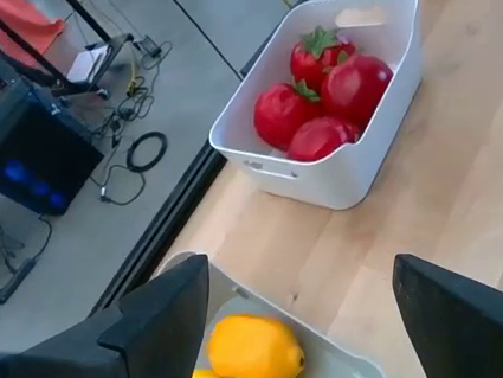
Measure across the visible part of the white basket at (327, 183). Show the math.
Actual size ≈ 15.4 cm
Edges: (262, 53), (400, 122)
Size in the image = sqrt((400 - 262)^2 + (122 - 53)^2) = 154 px
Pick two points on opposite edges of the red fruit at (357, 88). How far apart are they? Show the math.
Actual size ≈ 5.0 cm
Edges: (328, 73), (379, 99)
Size in the image = sqrt((379 - 328)^2 + (99 - 73)^2) = 57 px
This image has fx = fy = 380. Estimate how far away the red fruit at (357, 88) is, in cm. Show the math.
Depth = focal length * actual size / size in the image = 380 * 5.0 / 57 = 33.3 cm
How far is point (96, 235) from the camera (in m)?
2.08
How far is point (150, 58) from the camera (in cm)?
294.0
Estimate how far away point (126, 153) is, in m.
2.38
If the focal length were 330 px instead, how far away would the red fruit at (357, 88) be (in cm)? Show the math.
Depth = focal length * actual size / size in the image = 330 * 5.0 / 57 = 28.9 cm
